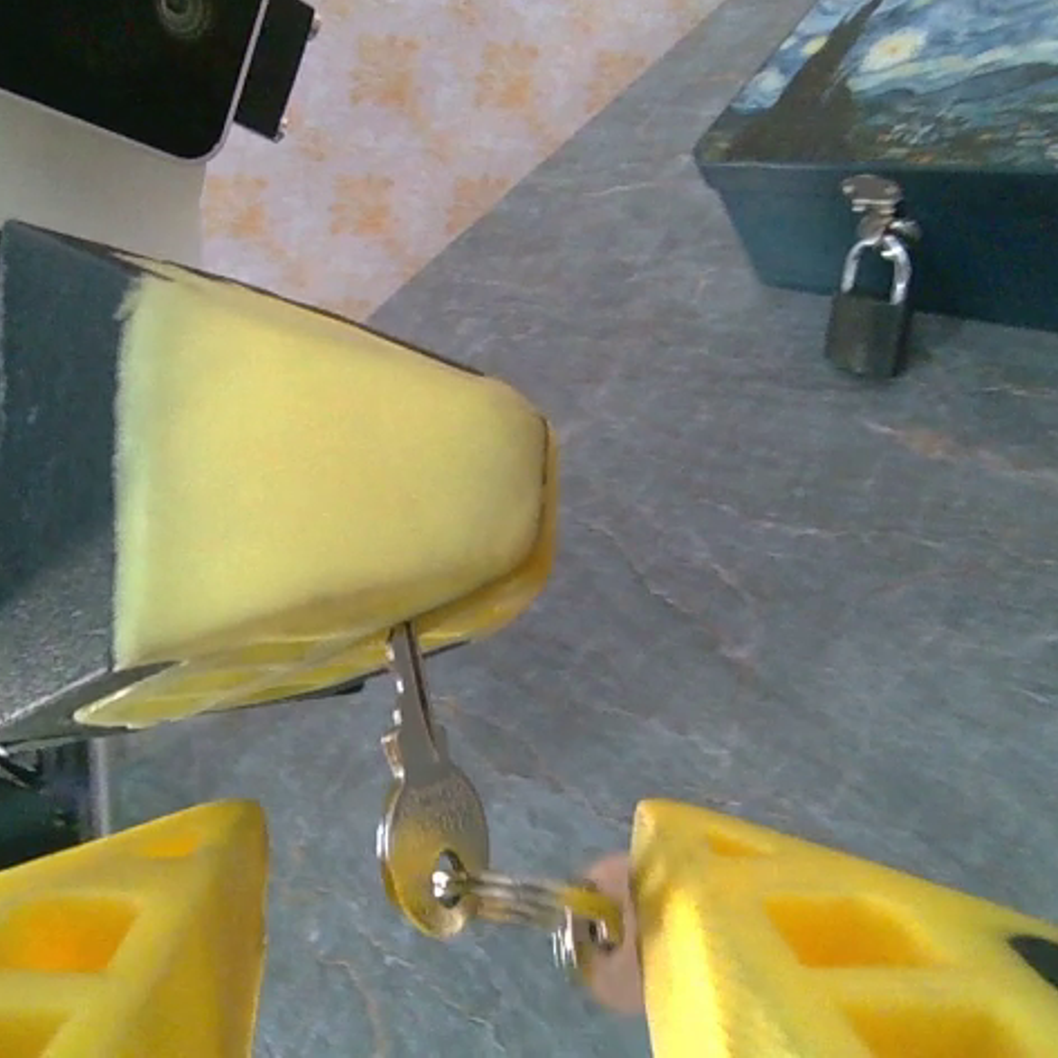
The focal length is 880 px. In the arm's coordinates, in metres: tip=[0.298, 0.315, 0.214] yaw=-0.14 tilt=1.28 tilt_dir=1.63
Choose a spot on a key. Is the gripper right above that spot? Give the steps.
Key: at (418, 767)
Spot straight below the gripper: (451, 842)
Gap right in the image ≈ 0.003 m
Gap up in the image ≈ 0.002 m
Image right, in the arm's axes = (cos(yaw), sin(yaw)) = (cos(-0.14), sin(-0.14)) = (0.990, -0.140)
Image up, in the arm's axes = (-sin(yaw), cos(yaw)) = (0.140, 0.990)
Move = gap right × image right + gap up × image up = 0.003 × (0.990, -0.140) + 0.002 × (0.140, 0.990) = (0.003, 0.002) m
Goal = tip + move = (0.298, 0.315) + (0.003, 0.002) = (0.301, 0.317) m
Length of the move = √(0.003² + 0.002²) = 0.004 m
Lined up (within 0.02 m)? 0.004 < 0.02, so yes
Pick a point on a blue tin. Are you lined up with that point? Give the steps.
Blue tin: at (978, 184)
Spot straight below the gripper: (451, 842)
Gap right in the image ≈ 0.122 m
Gap up in the image ≈ 0.226 m
Image right, in the arm's axes = (cos(yaw), sin(yaw)) = (cos(-0.14), sin(-0.14)) = (0.990, -0.140)
Image up, in the arm's axes = (-sin(yaw), cos(yaw)) = (0.140, 0.990)
Move = gap right × image right + gap up × image up = 0.122 × (0.990, -0.140) + 0.226 × (0.140, 0.990) = (0.152, 0.207) m
Goal = tip + move = (0.298, 0.315) + (0.152, 0.207) = (0.450, 0.522) m
Length of the move = √(0.152² + 0.207²) = 0.257 m
Lined up (within 0.02 m)? 0.257 ≥ 0.02, so no
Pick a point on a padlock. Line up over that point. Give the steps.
Padlock: at (870, 314)
Spot straight below the gripper: (451, 842)
Gap right in the image ≈ 0.082 m
Gap up in the image ≈ 0.240 m
Image right, in the arm's axes = (cos(yaw), sin(yaw)) = (cos(-0.14), sin(-0.14)) = (0.990, -0.140)
Image up, in the arm's axes = (-sin(yaw), cos(yaw)) = (0.140, 0.990)
Move = gap right × image right + gap up × image up = 0.082 × (0.990, -0.140) + 0.240 × (0.140, 0.990) = (0.115, 0.226) m
Goal = tip + move = (0.298, 0.315) + (0.115, 0.226) = (0.413, 0.541) m
Length of the move = √(0.115² + 0.226²) = 0.254 m
Lined up already (within 0.02 m)? 0.254 ≥ 0.02, so no
